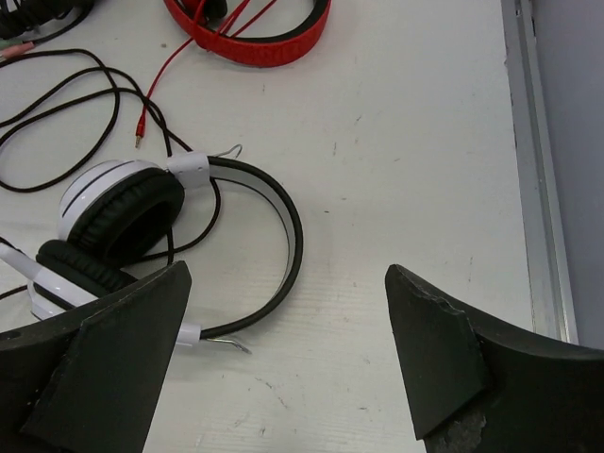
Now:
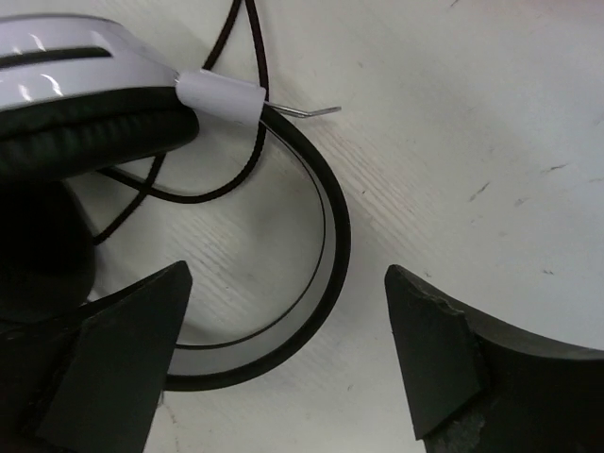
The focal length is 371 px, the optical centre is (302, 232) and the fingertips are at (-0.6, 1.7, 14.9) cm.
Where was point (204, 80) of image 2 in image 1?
[174, 159]
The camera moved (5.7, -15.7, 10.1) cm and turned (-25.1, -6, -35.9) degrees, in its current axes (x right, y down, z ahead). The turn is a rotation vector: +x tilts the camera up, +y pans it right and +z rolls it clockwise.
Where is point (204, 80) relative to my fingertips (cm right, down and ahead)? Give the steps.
In image 1: (174, 159)
Lens distortion: small
With the camera's turn undone = (174, 159) rotated by (25.1, 6, 35.9) degrees = (327, -94)
Parallax in y = -94 - 80 = -174 px
Pixels from centre = -94 - 232 = -326 px
Depth = (focal length × move down - pixels from centre × move ahead) / parallax = (371 × (-15.7) - (-326) × 10.1) / (-174) = (-5824.7 - (-3292.6)) / (-174) = -2532.1 / (-174) = 14.6 cm
Right of the camera = (x - centre x) × depth / focal length = (204 - 302) × 14.6 / 371 = -3.9 cm
Down from the camera = (y - centre y) × depth / focal length = (80 - 232) × 14.6 / 371 = -6.0 cm
From the fingertips = (right, down, depth) - fingertips = (-3.9, -6.0, 14.6) - (-0.6, 1.7, 14.9) = (-3.3, -7.7, -0.3) cm
If I closed now, would that point be between the fingertips? no
